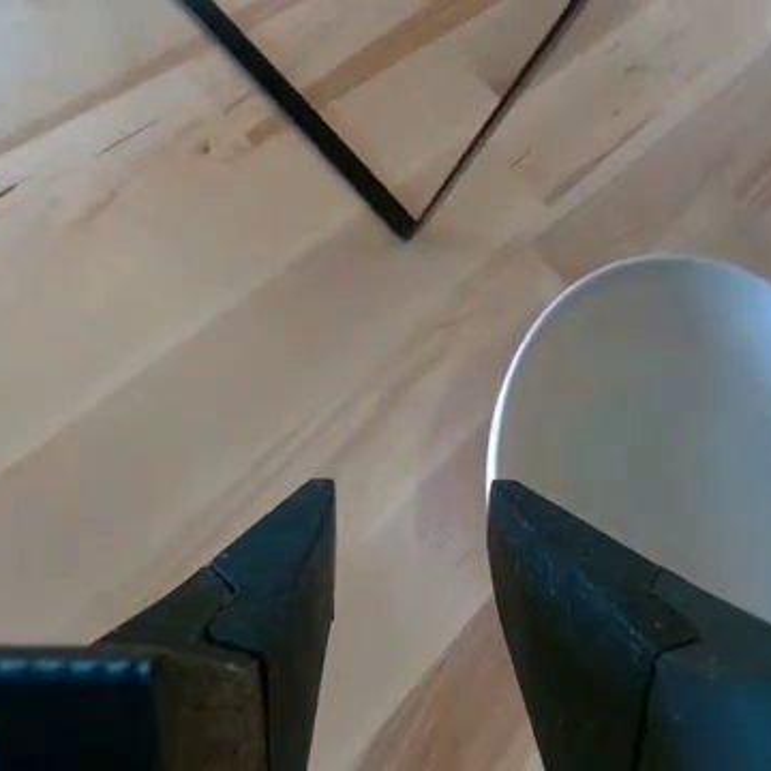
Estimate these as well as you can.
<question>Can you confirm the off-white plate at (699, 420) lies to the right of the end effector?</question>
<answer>yes</answer>
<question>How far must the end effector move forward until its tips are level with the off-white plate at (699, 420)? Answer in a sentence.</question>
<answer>The off-white plate at (699, 420) lies ahead of the gripper tips, along the gripper axis, by 173 millimetres.</answer>
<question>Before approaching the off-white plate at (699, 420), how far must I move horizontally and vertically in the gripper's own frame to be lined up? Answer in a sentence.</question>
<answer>Move the gripper 133 millimetres to the right and 55 millimetres down.</answer>
